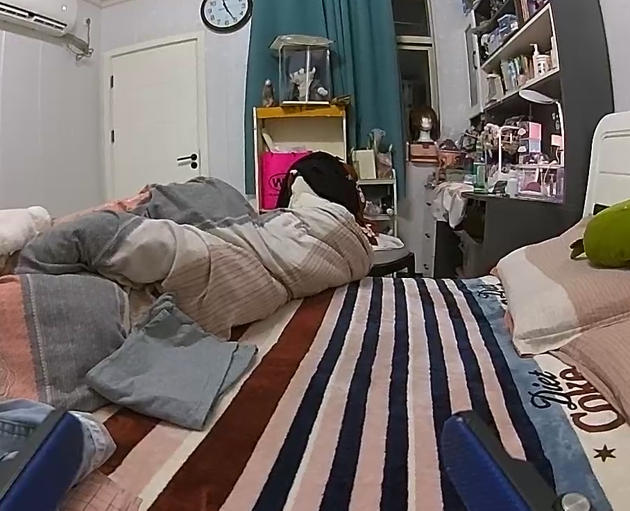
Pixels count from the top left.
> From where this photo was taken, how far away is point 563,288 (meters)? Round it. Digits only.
0.85
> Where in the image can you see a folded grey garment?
176,369
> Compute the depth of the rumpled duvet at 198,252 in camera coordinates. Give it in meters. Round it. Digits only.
0.83
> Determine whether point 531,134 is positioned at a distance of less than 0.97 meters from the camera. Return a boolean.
false
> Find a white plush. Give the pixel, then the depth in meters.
3,239, 0.61 meters
